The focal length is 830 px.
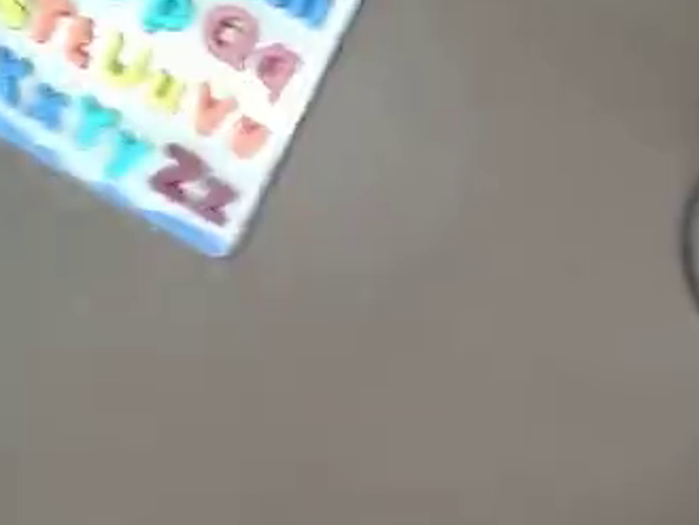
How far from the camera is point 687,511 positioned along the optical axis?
0.50 m

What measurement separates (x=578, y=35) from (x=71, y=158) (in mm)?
332

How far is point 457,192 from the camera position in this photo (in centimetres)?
52.2

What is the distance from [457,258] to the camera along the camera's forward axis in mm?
522

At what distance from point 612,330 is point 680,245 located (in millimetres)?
67

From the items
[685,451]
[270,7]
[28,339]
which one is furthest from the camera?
[28,339]

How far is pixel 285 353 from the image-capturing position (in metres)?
0.54

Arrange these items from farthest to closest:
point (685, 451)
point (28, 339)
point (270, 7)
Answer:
1. point (28, 339)
2. point (270, 7)
3. point (685, 451)

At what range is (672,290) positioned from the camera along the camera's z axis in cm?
49.8

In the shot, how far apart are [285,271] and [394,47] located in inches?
6.10

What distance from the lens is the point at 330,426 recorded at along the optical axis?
1.770 ft

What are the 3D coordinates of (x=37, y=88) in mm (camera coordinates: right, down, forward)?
(-199, -110, 568)

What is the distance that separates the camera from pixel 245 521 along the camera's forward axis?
0.55 metres

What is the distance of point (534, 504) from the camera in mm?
516

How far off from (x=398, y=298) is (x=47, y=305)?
0.776 ft

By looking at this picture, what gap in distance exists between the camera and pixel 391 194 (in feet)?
1.74

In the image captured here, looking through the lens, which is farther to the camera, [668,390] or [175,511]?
[175,511]

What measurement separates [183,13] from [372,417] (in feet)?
0.92

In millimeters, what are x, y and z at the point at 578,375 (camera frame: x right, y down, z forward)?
(146, 71, 509)

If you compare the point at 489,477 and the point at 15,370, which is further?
the point at 15,370

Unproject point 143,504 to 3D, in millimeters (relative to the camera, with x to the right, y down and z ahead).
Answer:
(-140, 166, 565)

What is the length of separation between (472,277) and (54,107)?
0.29m

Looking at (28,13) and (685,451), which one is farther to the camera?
(28,13)
